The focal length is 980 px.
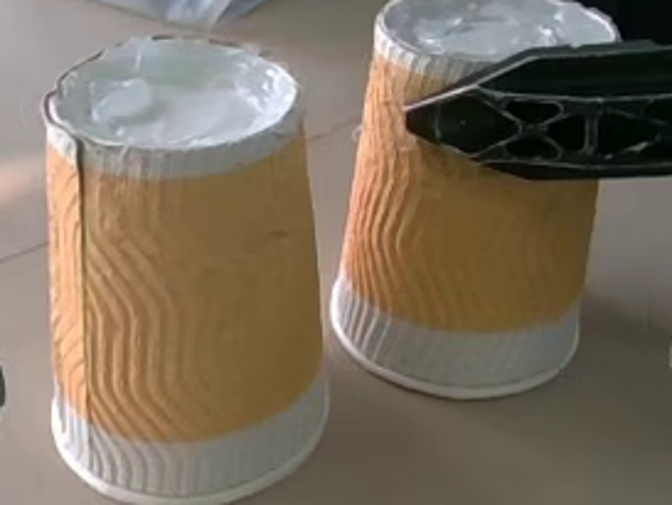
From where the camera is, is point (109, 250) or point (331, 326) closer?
point (109, 250)

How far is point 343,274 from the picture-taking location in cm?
26.7

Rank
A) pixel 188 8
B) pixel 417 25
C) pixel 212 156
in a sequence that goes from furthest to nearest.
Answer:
pixel 188 8
pixel 417 25
pixel 212 156

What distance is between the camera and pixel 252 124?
19.7cm

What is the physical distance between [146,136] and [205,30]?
27.3 centimetres

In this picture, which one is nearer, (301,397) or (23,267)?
(301,397)

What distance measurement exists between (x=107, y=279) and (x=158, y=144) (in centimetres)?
3.0

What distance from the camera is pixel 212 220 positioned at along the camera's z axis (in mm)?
194

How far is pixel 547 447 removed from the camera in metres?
0.240

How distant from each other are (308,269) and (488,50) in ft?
0.204

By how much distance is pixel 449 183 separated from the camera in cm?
22.9

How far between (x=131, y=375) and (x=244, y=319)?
0.089ft

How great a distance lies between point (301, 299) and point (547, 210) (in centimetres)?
6.2

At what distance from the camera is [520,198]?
9.04 inches

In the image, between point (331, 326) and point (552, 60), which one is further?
point (331, 326)

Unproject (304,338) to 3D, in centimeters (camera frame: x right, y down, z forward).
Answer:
(-0.8, 2.0, 22.6)

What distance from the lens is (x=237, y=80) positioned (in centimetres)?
21.0

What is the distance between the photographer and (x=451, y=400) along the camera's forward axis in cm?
25.3

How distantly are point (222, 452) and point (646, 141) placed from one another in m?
0.111

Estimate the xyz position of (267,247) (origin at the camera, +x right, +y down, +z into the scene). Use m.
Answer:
(-0.015, -0.001, 0.206)

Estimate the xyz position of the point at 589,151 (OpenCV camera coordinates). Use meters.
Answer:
(0.053, -0.021, 0.212)

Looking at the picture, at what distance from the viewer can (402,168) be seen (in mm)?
234

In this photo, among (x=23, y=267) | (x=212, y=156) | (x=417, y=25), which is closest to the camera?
(x=212, y=156)
